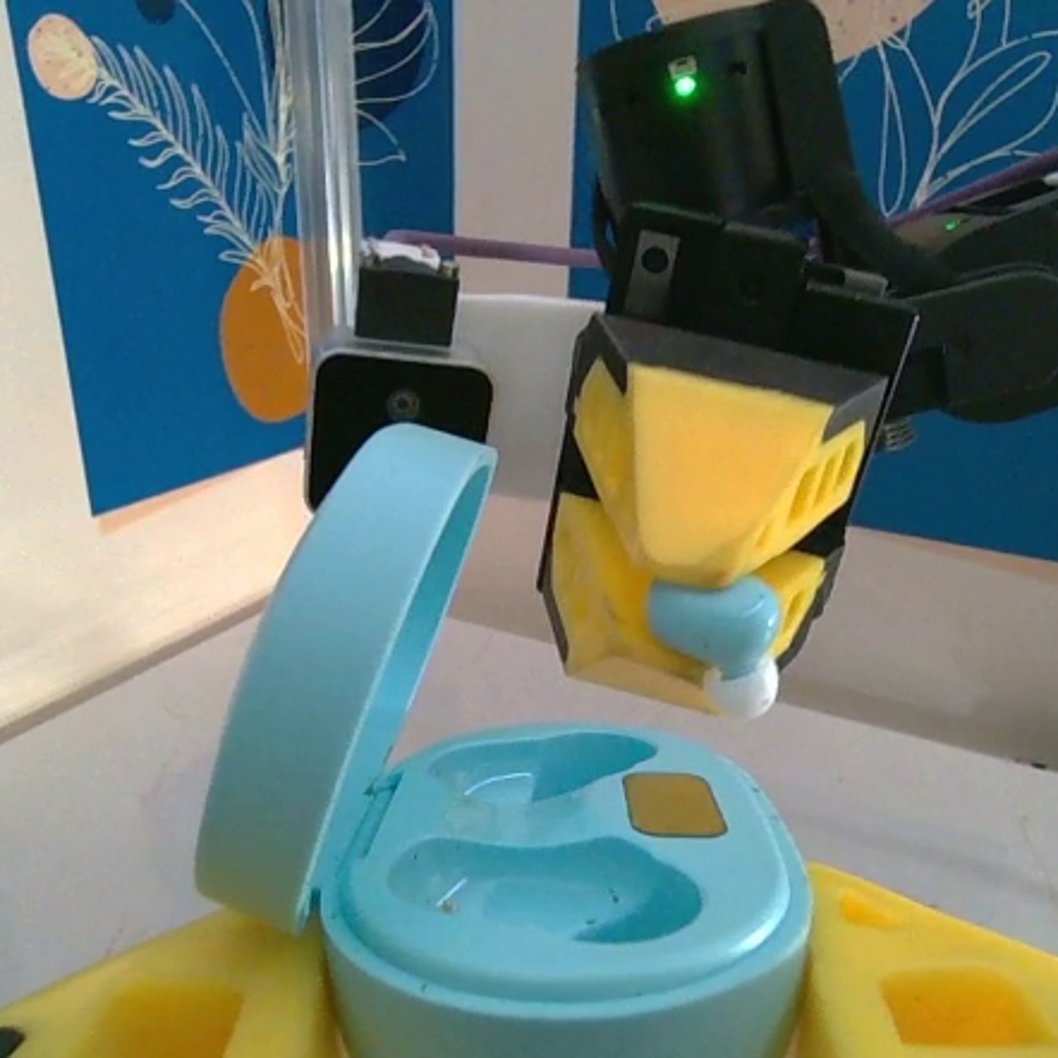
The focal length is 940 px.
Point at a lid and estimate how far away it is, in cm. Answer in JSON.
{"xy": [341, 652], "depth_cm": 7.3}
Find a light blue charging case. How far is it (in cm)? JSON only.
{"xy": [563, 908], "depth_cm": 7.9}
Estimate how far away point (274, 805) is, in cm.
7.3
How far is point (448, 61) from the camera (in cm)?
76.6
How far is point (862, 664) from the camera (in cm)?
77.0
